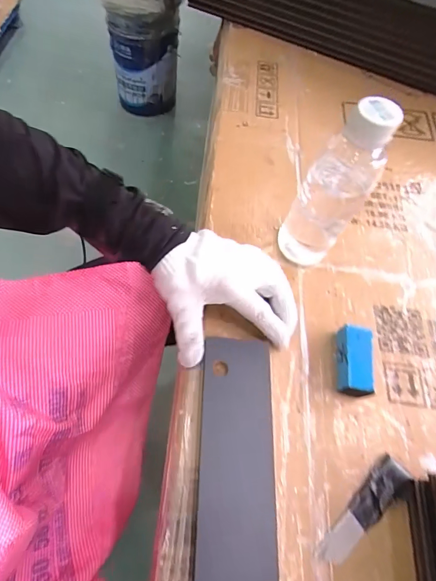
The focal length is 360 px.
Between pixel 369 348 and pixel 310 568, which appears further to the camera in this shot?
pixel 369 348

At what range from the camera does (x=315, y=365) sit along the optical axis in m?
0.370

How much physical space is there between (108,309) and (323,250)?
0.251 meters

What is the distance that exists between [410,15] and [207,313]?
0.474 metres

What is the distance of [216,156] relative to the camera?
46.8 cm

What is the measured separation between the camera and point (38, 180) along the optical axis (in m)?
0.279

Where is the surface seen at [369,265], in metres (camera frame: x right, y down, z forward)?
(0.167, -0.030, 0.423)

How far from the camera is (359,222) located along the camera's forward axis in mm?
448

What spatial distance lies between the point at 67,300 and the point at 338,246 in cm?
31.9

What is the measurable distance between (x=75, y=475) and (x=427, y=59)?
74.5 centimetres

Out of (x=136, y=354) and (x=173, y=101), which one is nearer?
(x=136, y=354)

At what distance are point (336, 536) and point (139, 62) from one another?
143.3cm

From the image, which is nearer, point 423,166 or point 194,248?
point 194,248

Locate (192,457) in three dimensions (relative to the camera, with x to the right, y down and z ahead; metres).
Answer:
(-0.024, 0.140, 0.321)

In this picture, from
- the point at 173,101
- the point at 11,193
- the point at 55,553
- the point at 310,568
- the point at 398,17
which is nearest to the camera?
the point at 11,193

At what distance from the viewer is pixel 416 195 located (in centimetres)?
47.4

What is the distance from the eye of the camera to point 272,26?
0.567 meters

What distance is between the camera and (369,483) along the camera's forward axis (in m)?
0.330

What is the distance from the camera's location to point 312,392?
35.9 centimetres

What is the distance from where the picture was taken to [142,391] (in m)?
0.497

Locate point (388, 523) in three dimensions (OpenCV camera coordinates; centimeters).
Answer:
(13.3, 18.3, 32.1)

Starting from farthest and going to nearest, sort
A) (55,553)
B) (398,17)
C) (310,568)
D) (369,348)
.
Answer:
(398,17) → (55,553) → (369,348) → (310,568)

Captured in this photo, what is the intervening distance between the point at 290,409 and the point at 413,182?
13.27 inches
